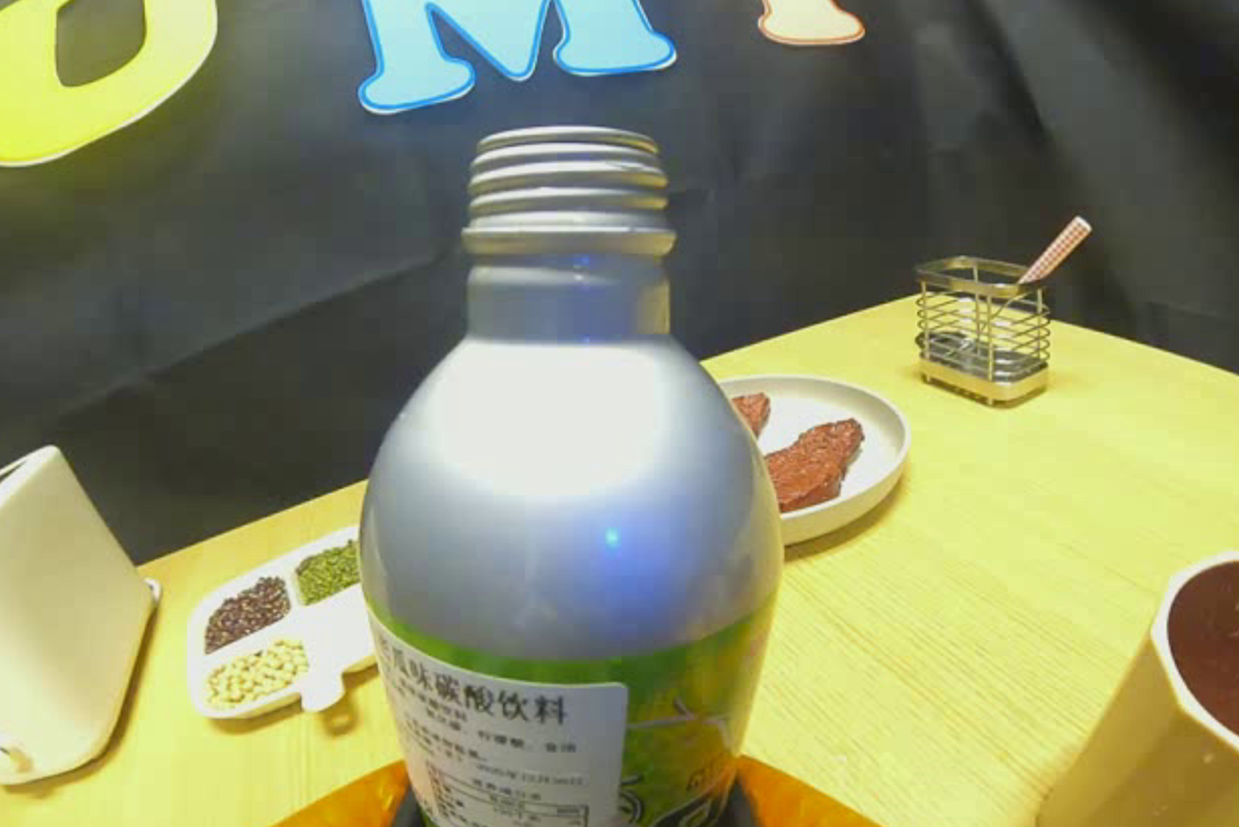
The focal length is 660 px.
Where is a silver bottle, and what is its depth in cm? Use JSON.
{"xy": [570, 522], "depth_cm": 7.5}
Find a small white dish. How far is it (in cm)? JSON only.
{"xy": [811, 401], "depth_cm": 44.7}
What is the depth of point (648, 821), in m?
0.095
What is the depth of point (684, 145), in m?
0.558
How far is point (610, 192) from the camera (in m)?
0.076
